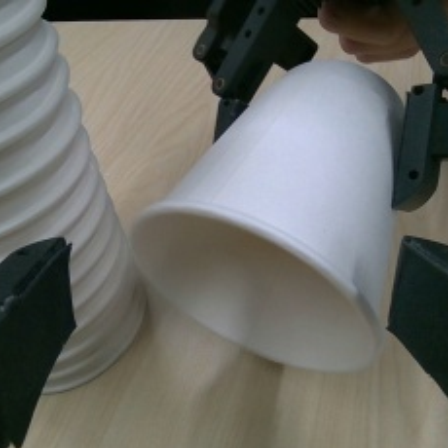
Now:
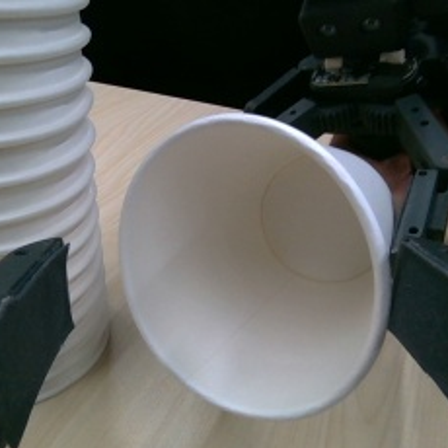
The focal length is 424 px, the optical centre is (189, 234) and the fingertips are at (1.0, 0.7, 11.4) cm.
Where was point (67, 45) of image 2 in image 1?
[20, 23]
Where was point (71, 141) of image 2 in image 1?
[56, 126]
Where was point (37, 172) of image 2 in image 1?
[29, 171]
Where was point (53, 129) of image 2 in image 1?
[33, 122]
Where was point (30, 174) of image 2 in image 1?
[22, 176]
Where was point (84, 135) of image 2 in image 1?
[69, 113]
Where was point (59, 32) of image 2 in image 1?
[6, 9]
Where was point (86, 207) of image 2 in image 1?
[91, 188]
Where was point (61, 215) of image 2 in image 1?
[66, 206]
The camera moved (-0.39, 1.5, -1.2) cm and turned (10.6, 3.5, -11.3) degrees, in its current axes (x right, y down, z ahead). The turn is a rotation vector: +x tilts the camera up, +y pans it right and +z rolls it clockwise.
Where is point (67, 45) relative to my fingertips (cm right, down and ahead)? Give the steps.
Same point in image 1: (20, 23)
Lens distortion: small
Corrected for the turn = (20, 23) rotated by (-10.6, -3.5, 11.3) degrees = (39, 81)
Disparity in y = 81 − 45 = 36 px
Pixels from centre = 81 − 234 = -153 px
Depth = (focal length × move down − pixels from centre × move ahead) / disparity = (424 × 1.5 − (-153) × (-1.2)) / 36 = (636 − 183.6) / 36 = 452.4 / 36 = 12.6 cm
Right of the camera = (x − centre x) × depth / focal length = (67 − 189) × 12.6 / 424 = -3.6 cm
Down from the camera = (y − centre y) × depth / focal length = (45 − 234) × 12.6 / 424 = -5.6 cm
Offset = (right, down, depth) − fingertips = (-3.6, -5.6, 12.6) − (1.0, 0.7, 11.4) = (-4.6, -6.3, 1.2) cm
Between the fingers? no
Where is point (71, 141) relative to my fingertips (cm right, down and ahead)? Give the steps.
Same point in image 1: (56, 126)
Lens distortion: small
Corrected for the turn = (56, 126) rotated by (-10.6, -3.5, 11.3) degrees = (48, 179)
Disparity in y = 179 − 141 = 38 px
Pixels from centre = 179 − 234 = -55 px
Depth = (focal length × move down − pixels from centre × move ahead) / disparity = (424 × 1.5 − (-55) × (-1.2)) / 38 = (636 − 66) / 38 = 570 / 38 = 15.0 cm
Right of the camera = (x − centre x) × depth / focal length = (71 − 189) × 15.0 / 424 = -4.2 cm
Down from the camera = (y − centre y) × depth / focal length = (141 − 234) × 15.0 / 424 = -3.3 cm
Offset = (right, down, depth) − fingertips = (-4.2, -3.3, 15.0) − (1.0, 0.7, 11.4) = (-5.2, -4.0, 3.6) cm
Between the fingers? no
